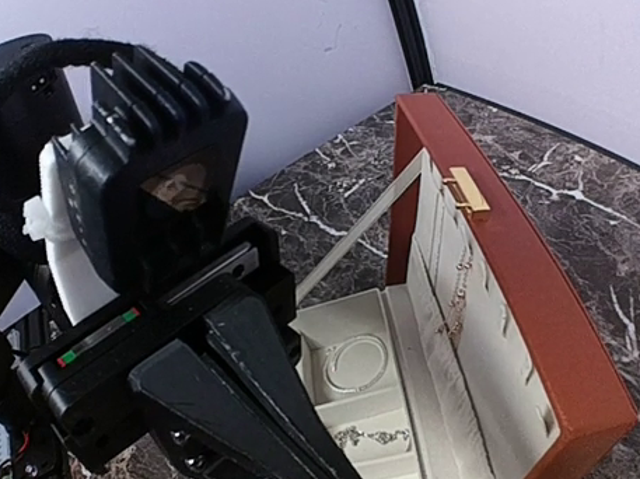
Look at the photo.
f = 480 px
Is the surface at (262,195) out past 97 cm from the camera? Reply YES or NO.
NO
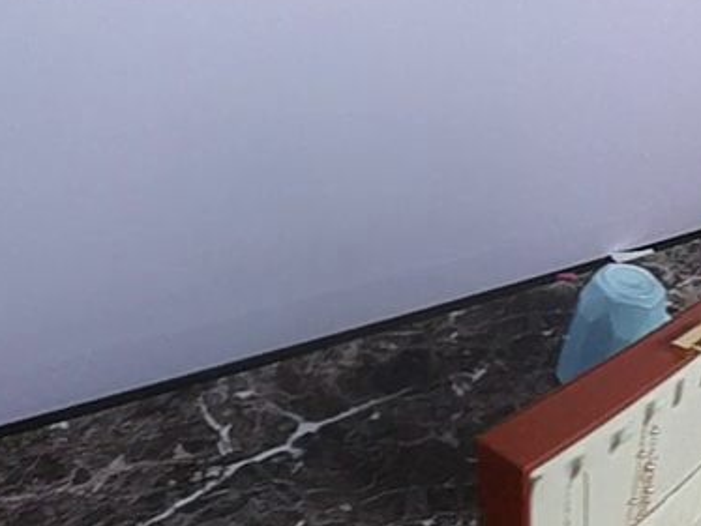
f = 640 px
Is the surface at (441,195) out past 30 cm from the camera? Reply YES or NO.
YES
